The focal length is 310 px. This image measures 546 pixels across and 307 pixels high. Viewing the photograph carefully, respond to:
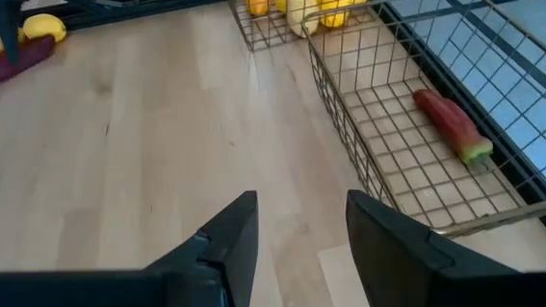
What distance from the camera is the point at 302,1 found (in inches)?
20.29

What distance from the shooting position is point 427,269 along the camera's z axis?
0.060m

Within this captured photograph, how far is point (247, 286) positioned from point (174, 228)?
0.967 feet

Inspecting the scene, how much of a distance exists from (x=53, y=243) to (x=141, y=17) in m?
0.466

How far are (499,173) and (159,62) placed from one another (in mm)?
524

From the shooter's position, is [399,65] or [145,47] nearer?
[399,65]

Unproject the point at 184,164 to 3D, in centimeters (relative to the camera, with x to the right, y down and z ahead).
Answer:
(-11.6, 1.4, 40.8)

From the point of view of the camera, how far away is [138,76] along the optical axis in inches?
20.40

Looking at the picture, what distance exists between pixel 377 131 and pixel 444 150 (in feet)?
0.275

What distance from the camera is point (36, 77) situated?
21.02 inches

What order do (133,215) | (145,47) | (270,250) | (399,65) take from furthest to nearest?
(145,47) → (399,65) → (133,215) → (270,250)

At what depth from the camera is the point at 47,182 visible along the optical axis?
40.4 cm

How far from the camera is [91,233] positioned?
0.358 metres

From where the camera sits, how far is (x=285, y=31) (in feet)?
1.848

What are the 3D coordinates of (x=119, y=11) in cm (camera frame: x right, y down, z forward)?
(-30.5, -28.4, 61.6)

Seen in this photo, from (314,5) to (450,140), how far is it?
305mm

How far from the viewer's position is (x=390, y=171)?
38.3cm

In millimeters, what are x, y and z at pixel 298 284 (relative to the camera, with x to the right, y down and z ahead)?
(25, 132, 313)

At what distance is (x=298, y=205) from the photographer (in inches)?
14.32

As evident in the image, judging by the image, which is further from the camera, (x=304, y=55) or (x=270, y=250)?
(x=304, y=55)

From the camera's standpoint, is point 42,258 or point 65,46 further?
point 65,46

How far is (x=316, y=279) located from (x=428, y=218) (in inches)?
5.59

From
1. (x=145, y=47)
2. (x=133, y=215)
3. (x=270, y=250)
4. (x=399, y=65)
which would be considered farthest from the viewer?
(x=145, y=47)
